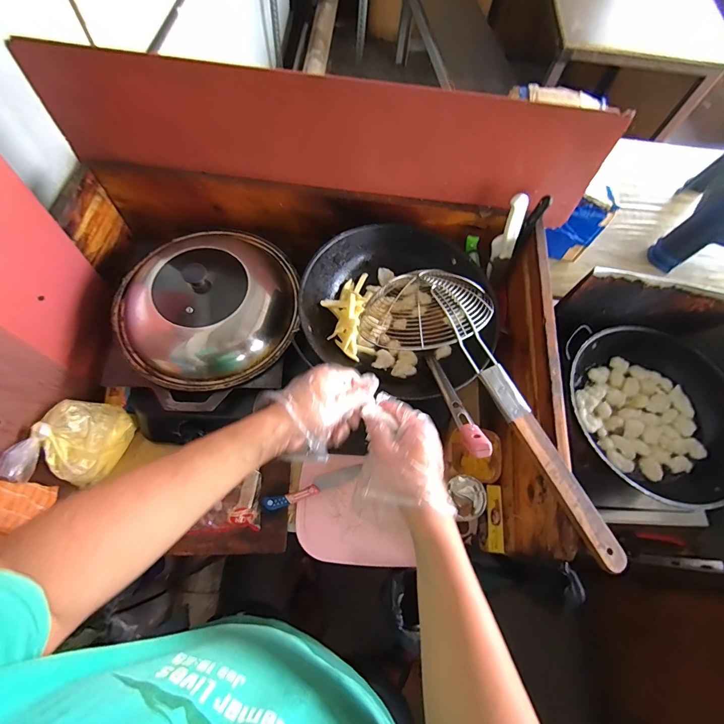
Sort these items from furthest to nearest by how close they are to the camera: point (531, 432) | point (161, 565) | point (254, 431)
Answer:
point (161, 565), point (531, 432), point (254, 431)

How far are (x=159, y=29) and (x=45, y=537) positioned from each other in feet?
4.321

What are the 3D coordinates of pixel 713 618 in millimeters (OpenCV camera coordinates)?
(804, 588, 876)

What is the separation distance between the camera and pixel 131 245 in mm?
838

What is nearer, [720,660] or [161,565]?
[720,660]

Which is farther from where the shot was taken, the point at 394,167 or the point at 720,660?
the point at 720,660

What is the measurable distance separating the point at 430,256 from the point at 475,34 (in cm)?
212.5

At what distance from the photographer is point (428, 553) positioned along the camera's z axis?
362 mm

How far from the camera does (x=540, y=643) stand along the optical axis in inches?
54.38

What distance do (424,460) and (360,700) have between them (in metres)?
0.246

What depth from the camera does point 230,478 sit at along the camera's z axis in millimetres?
391

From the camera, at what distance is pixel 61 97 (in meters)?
0.614

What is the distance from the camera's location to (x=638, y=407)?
72.0 cm

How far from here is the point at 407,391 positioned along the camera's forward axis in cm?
63.7

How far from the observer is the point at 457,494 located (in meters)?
0.655

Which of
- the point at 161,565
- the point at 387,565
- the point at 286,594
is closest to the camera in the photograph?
the point at 387,565

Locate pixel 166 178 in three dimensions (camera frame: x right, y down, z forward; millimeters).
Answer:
(-367, -344, 718)

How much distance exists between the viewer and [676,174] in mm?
1175

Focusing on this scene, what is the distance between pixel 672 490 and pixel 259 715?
0.694 metres

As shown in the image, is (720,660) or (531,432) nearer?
(531,432)

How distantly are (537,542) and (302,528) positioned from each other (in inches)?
15.64

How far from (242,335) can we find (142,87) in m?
0.421

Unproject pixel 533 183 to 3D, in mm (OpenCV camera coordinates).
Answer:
(299, -312, 669)
